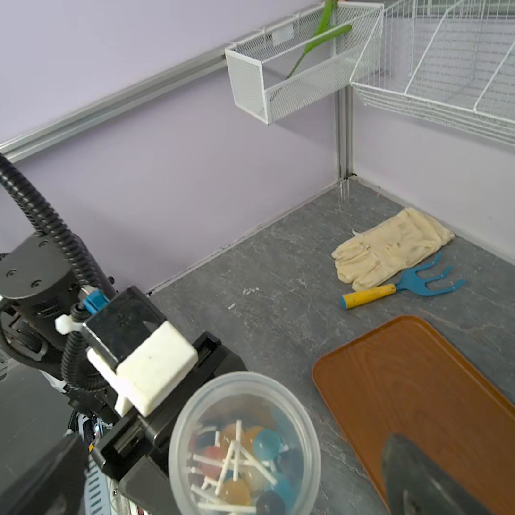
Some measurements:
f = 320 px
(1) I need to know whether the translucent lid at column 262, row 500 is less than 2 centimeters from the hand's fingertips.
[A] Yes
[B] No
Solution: B
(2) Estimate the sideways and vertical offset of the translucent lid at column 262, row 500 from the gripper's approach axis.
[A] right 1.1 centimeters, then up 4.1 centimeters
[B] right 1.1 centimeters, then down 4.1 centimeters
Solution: B
